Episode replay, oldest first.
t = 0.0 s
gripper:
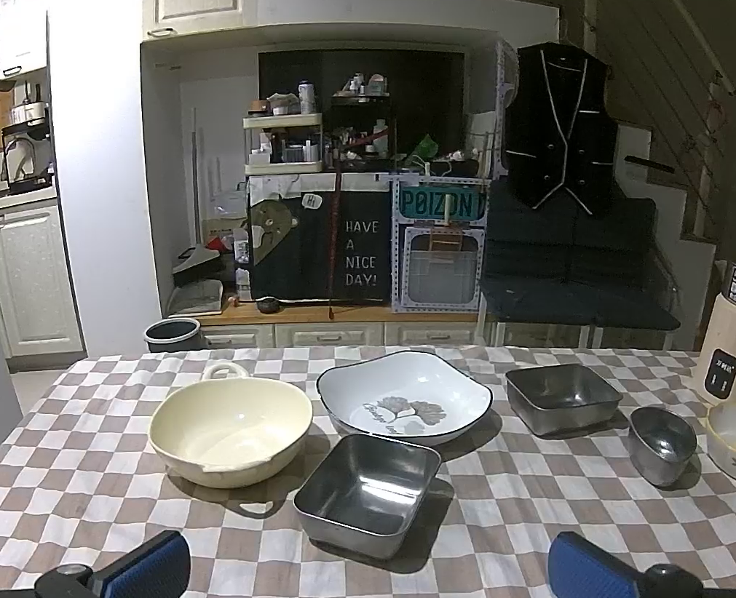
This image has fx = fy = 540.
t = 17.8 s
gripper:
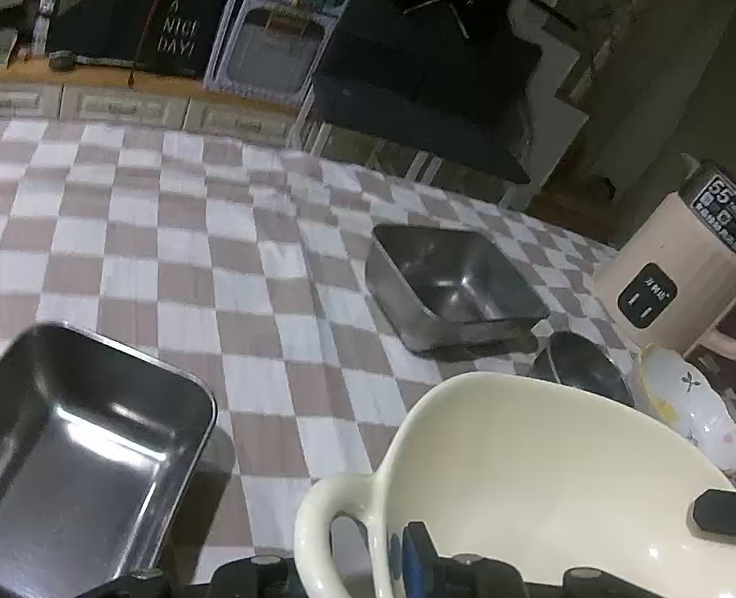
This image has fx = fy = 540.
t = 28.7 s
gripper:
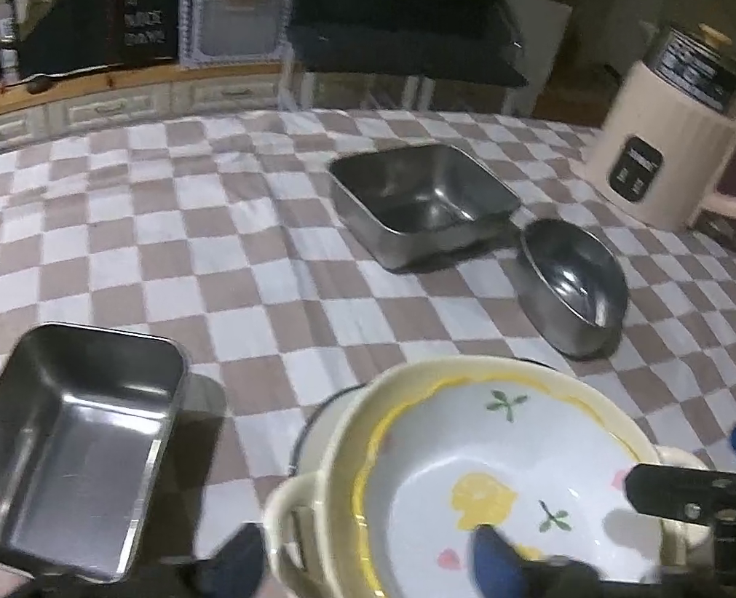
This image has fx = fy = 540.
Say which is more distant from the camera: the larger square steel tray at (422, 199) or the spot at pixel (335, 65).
The spot at pixel (335, 65), by depth.

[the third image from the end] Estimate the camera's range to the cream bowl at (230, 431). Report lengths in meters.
About 0.61 meters from the camera.

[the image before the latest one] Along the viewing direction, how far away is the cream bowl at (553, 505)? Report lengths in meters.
Depth: 0.20 meters.

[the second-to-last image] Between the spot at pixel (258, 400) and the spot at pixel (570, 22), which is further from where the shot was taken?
The spot at pixel (570, 22), by depth.

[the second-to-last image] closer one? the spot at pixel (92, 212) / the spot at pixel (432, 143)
The spot at pixel (92, 212) is nearer.

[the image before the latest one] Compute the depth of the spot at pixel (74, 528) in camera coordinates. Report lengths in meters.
Around 0.20 meters.

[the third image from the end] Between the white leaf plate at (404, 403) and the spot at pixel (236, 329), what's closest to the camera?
The white leaf plate at (404, 403) is closer to the camera.

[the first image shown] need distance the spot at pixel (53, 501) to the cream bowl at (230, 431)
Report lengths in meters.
Somewhere around 0.22 meters.

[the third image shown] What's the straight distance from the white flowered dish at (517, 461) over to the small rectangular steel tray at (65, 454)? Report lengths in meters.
Approximately 0.24 meters.

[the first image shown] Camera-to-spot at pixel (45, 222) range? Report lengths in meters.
Close to 2.14 meters.

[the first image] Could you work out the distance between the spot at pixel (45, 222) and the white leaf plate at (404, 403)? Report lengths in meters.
Looks like 2.15 meters.

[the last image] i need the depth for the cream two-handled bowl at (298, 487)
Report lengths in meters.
The camera is 0.20 meters from the cream two-handled bowl at (298, 487).

